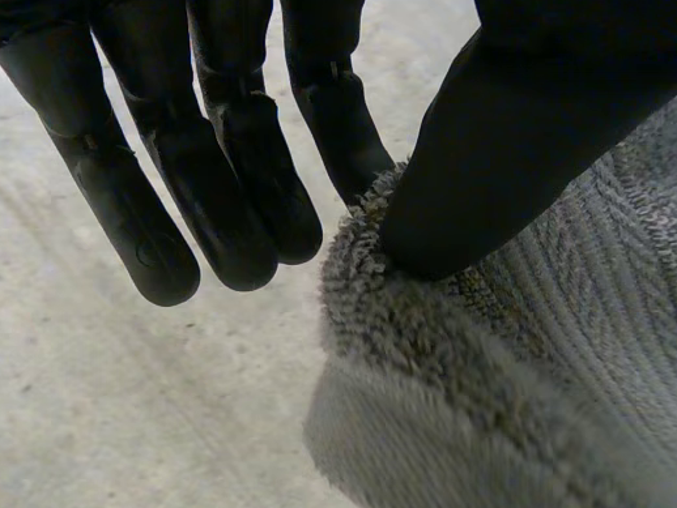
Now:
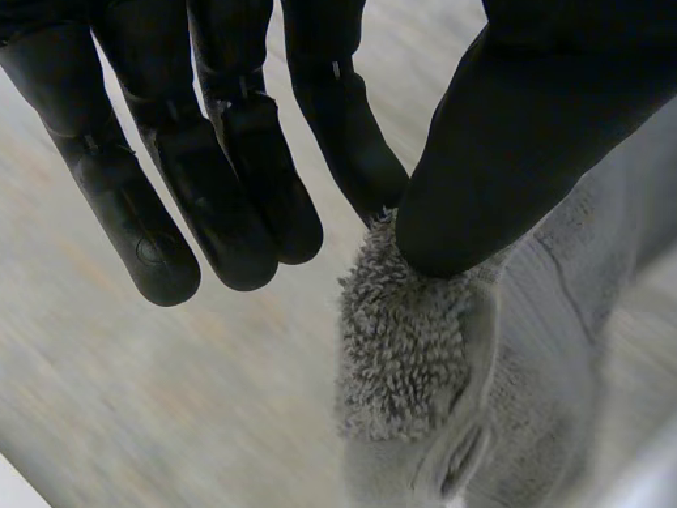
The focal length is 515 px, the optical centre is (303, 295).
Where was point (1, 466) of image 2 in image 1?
out of view
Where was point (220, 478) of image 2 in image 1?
out of view
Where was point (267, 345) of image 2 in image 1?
out of view
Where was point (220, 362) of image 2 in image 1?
out of view
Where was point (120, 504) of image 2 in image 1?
out of view
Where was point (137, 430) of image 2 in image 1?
out of view
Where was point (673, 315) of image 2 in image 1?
out of view
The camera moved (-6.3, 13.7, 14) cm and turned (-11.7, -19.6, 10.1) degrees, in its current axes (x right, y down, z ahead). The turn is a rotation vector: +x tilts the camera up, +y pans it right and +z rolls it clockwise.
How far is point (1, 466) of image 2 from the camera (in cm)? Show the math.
In image 1: out of view, so can't triangulate
Depth by eye: about 57.2 cm
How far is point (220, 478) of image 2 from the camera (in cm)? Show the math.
In image 1: out of view, so can't triangulate
Depth by eye: about 56.4 cm
